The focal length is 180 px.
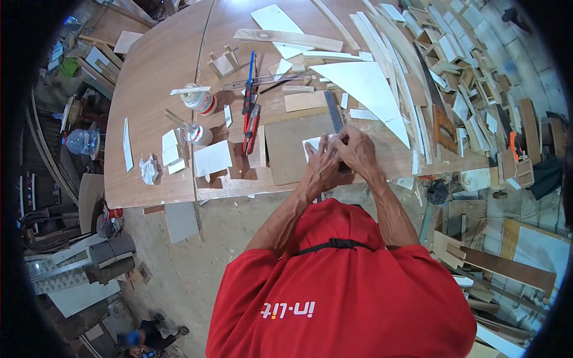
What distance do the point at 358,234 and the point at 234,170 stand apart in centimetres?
40.2

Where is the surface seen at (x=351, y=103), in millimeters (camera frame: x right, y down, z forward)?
(174, -258, 522)

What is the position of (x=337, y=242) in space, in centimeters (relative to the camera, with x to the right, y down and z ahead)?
(9.0, 12.6, 38.1)

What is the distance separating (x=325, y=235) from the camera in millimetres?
406

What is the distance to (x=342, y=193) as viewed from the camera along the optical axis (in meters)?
1.304

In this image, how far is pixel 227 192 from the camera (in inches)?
22.25

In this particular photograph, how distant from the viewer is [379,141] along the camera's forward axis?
1.729 ft

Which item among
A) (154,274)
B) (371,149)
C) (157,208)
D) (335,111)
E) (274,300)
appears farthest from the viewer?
(154,274)

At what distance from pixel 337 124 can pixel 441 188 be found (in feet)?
4.276

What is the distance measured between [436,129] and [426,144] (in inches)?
2.62

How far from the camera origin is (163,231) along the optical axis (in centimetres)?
142.9

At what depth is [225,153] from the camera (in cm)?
50.1

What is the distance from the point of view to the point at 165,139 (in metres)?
0.538

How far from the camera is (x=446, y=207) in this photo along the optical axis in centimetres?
124.5

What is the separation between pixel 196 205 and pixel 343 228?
4.404 ft

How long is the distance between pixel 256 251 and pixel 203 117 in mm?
488

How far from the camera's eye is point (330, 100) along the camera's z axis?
0.508m

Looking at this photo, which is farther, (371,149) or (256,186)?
(256,186)

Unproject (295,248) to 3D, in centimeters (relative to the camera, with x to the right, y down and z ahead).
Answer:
(-0.1, 14.4, 40.3)

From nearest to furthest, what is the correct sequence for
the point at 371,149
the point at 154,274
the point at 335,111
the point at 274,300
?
the point at 274,300
the point at 371,149
the point at 335,111
the point at 154,274

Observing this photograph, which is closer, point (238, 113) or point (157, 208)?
point (238, 113)

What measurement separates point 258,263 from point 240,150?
36.8cm

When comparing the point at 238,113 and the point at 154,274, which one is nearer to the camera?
the point at 238,113
